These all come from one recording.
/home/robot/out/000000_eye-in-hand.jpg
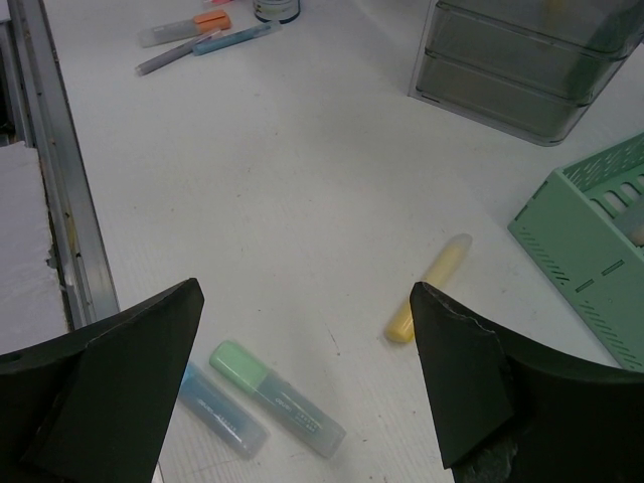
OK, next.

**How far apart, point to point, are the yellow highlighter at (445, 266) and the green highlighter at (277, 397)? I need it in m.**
About 0.183 m

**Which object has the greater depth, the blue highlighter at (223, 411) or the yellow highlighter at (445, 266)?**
The yellow highlighter

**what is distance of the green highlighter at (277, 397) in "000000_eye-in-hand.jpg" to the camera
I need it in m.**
About 0.304 m

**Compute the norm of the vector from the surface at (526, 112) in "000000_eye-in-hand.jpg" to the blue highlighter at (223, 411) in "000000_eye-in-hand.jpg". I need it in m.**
About 0.397 m

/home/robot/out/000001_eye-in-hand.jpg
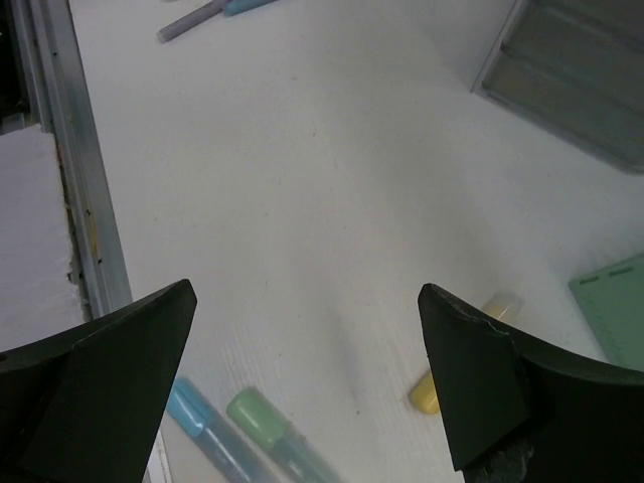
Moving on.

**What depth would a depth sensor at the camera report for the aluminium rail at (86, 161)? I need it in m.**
About 0.388 m

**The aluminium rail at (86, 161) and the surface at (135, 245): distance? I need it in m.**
About 0.112 m

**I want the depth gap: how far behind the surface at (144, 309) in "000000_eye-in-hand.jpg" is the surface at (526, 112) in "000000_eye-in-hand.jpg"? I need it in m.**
About 0.287 m

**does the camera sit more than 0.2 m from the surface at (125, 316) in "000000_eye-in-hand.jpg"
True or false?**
False

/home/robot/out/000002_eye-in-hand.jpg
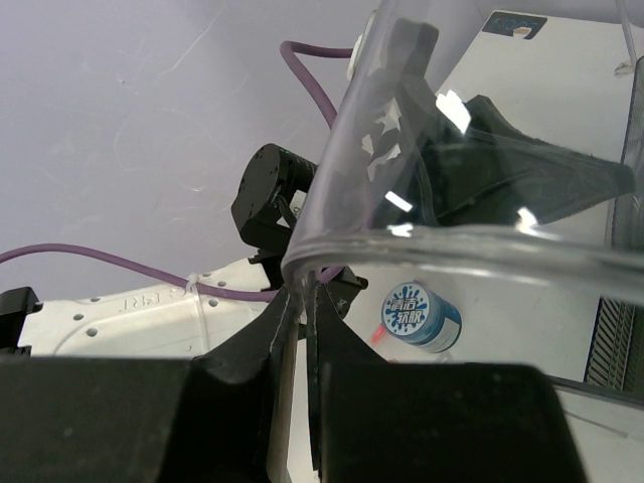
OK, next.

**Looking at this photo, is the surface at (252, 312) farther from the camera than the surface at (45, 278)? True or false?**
False

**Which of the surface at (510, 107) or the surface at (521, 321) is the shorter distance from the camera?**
The surface at (521, 321)

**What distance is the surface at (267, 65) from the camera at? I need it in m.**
About 0.563 m

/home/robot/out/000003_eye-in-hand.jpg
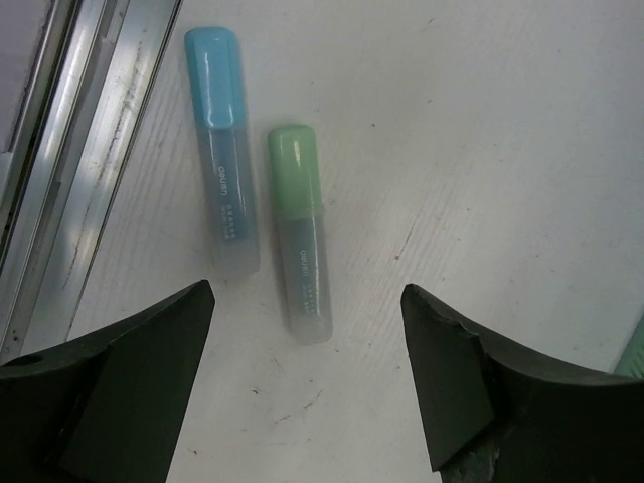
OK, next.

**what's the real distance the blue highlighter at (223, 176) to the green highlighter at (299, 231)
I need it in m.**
About 0.047 m

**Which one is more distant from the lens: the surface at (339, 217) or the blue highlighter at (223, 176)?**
The surface at (339, 217)

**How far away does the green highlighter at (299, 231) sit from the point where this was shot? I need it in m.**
About 0.206 m

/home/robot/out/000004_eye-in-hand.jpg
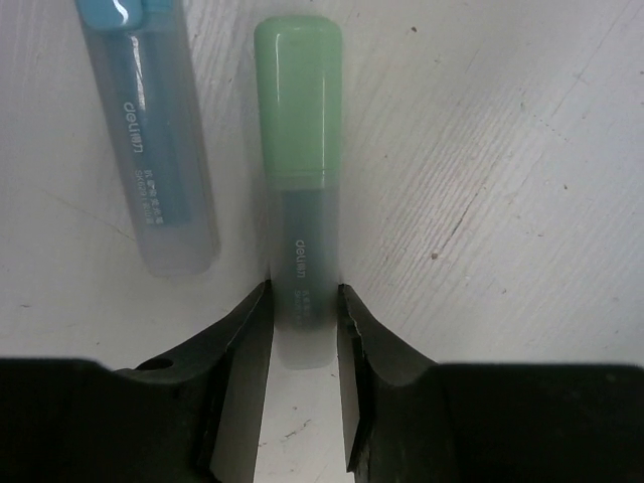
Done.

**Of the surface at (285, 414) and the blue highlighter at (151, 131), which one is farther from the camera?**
The surface at (285, 414)

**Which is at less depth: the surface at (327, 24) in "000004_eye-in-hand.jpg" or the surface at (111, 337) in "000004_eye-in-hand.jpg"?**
The surface at (327, 24) in "000004_eye-in-hand.jpg"

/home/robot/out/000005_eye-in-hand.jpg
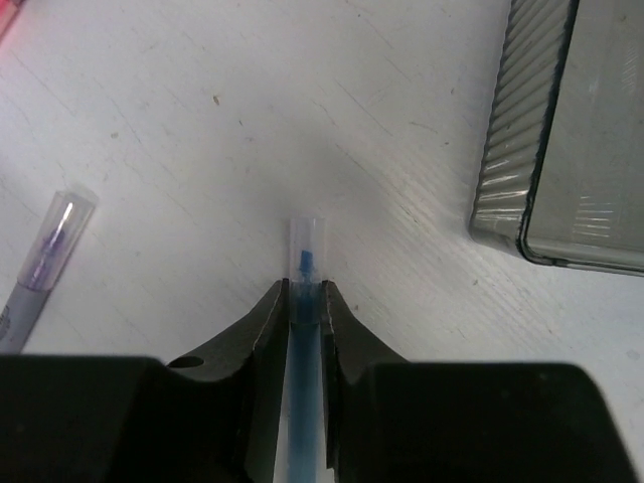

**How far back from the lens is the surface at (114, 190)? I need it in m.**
About 0.150 m

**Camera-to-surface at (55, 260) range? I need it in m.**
About 0.148 m

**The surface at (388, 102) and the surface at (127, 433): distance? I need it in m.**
About 0.132 m

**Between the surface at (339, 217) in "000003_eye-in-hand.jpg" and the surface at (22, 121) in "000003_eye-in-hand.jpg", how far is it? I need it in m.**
About 0.158 m

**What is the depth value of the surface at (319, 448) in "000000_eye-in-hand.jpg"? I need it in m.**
About 0.289 m

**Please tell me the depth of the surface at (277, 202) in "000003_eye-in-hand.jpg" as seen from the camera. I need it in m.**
About 0.200 m

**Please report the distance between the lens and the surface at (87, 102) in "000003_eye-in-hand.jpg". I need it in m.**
About 0.185 m

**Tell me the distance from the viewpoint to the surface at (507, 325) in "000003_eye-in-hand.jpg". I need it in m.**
About 0.262 m

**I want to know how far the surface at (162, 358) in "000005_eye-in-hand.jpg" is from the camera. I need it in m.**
About 0.154 m

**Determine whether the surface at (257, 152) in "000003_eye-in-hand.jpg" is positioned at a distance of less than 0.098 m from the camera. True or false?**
False

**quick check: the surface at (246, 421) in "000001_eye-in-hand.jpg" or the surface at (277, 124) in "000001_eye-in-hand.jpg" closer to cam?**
The surface at (246, 421) in "000001_eye-in-hand.jpg"

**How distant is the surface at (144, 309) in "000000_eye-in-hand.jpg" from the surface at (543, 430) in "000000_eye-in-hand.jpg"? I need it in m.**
About 0.098 m

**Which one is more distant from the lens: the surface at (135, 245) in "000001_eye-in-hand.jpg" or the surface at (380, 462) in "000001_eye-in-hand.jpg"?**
The surface at (135, 245) in "000001_eye-in-hand.jpg"

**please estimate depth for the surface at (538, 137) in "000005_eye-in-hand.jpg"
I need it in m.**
About 0.096 m

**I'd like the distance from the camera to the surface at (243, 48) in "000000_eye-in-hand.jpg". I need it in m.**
About 0.503 m

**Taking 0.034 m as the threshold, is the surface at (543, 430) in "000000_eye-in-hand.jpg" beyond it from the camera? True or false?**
True

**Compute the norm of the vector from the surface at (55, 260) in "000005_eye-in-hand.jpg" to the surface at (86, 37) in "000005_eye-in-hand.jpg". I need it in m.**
About 0.085 m

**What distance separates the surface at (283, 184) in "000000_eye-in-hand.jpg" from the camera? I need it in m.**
About 0.402 m

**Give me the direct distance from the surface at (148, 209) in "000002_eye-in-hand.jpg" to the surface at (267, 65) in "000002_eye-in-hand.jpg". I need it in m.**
About 0.278 m

